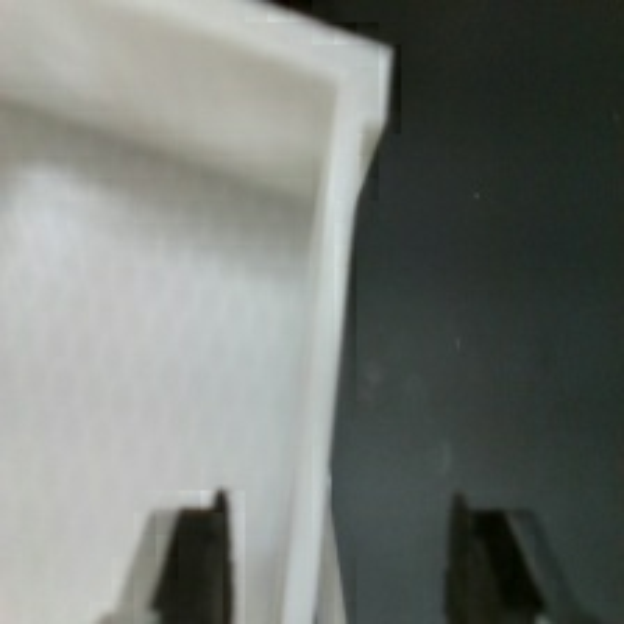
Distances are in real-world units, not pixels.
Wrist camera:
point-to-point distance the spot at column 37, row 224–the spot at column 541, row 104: 151 millimeters
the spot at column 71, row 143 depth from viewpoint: 124 millimeters
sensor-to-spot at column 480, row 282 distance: 146 millimeters
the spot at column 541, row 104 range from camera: 136 millimeters
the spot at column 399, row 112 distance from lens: 131 millimeters
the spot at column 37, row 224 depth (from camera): 127 millimeters
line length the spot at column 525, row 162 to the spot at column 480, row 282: 25 millimeters
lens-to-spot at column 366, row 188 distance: 127 millimeters
